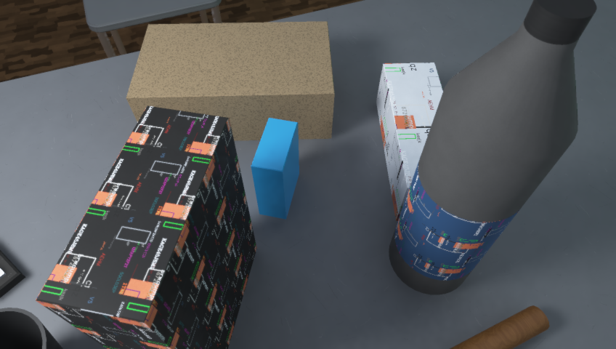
So how far away from us is the box at (161,241) in this picture? Tell me briefly.
Answer:
About 251 millimetres.
For this image, determine the depth of the bottle at (490,147). Tell me briefly.
Answer:
I'd estimate 265 millimetres.
From the camera's viewpoint, is point (455,91) closer in than point (280,11)? True or false?
Answer:
true
I need to know which of point (559,156) and point (1,336) is farther from the camera. Tell me briefly.
Answer:
It's point (1,336).
What's the camera-distance offset of point (128,49) beyond point (76,235)? Tell me briefly.
Answer:
It's 1749 millimetres deeper.
